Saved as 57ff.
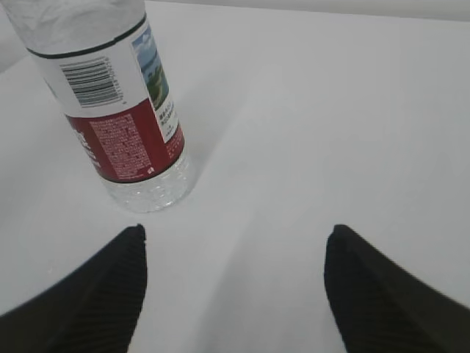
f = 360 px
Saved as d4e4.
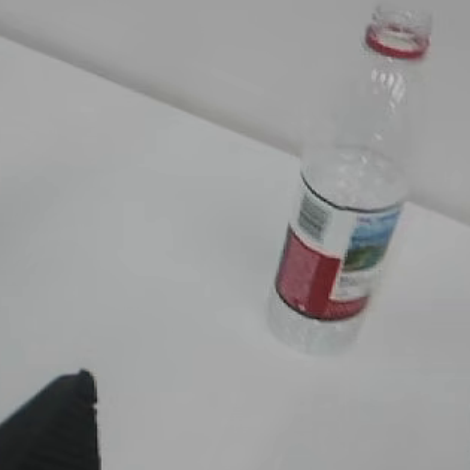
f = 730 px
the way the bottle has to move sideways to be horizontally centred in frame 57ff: right.
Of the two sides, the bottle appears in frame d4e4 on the right.
